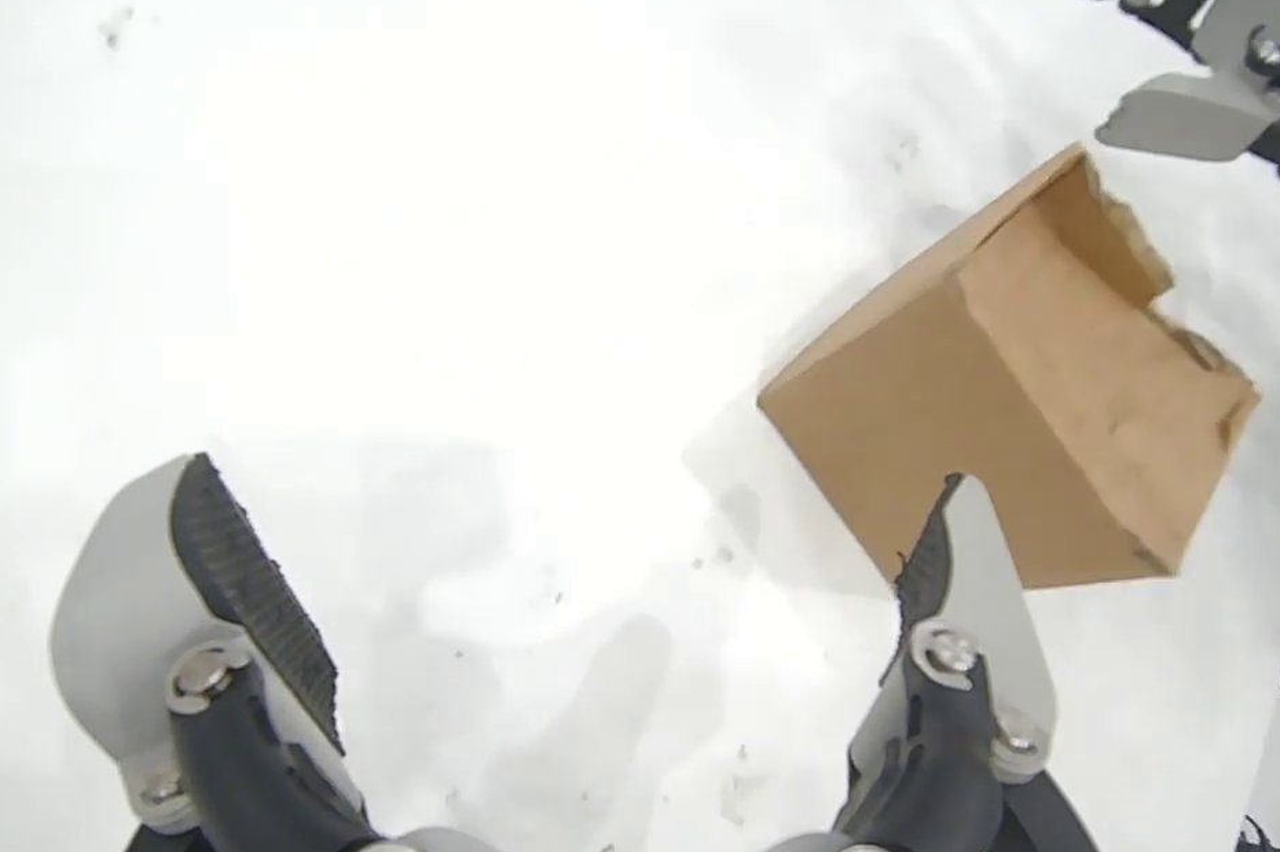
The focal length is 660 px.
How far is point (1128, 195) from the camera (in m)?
0.315
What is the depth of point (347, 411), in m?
0.166
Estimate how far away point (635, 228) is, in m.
0.209
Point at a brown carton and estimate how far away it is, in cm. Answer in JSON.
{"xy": [1015, 357], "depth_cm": 13.8}
